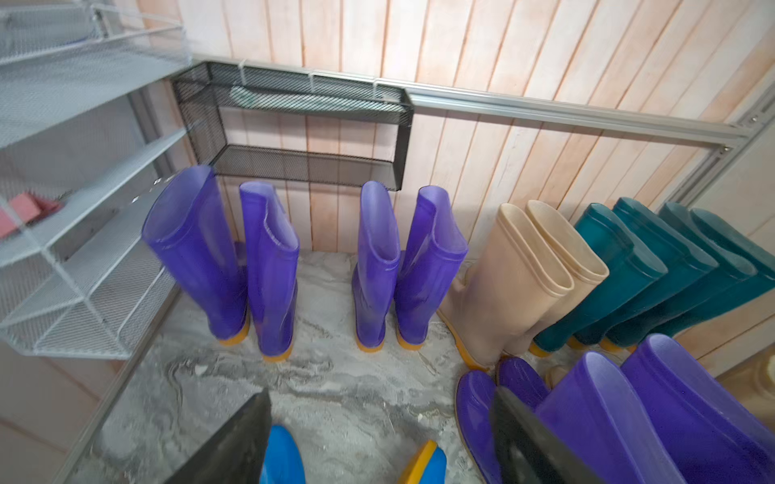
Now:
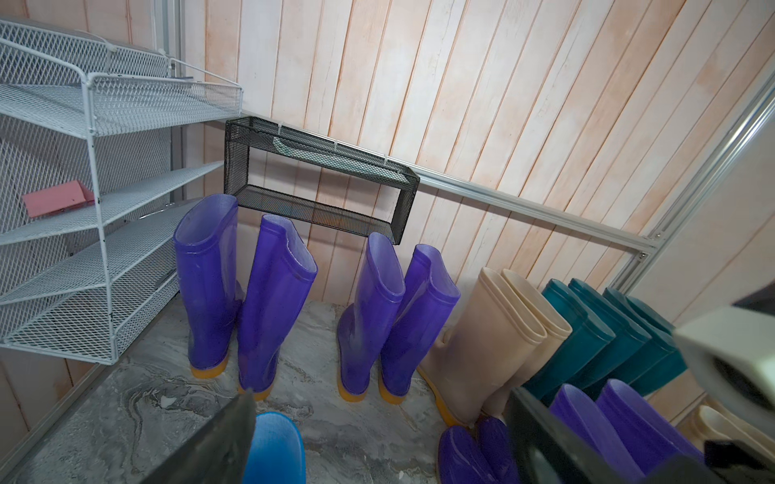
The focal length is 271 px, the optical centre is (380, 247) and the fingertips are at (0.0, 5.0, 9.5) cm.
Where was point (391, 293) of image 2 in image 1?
[384, 261]
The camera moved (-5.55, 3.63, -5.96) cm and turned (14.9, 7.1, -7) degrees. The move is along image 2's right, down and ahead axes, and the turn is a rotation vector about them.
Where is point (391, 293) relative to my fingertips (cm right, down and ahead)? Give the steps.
Match in image 1: (384, 261)
Lens distortion: small
With the camera's turn undone = (384, 261) rotated by (-14.9, -7.1, 7) degrees = (343, 333)
Shift in x = 343 - 391 = -48 px
Pixels from centre = 343 - 380 = -37 px
Depth = (focal length · move right - pixels from centre · move ahead) / shift = (271 · (-5.55) - (-37) · (-5.96)) / (-48) = (-1504.05 - 220.52) / (-48) = -1724.57 / (-48) = 35.9 cm
Right of the camera ≈ 1.4 cm
Down from the camera ≈ 5.7 cm
Offset = (right, down, depth) - fingertips = (1.4, 5.7, 35.9) - (0.0, 5.0, 9.5) = (1.4, 0.7, 26.4) cm
Would closing now pinch that exact spot? no
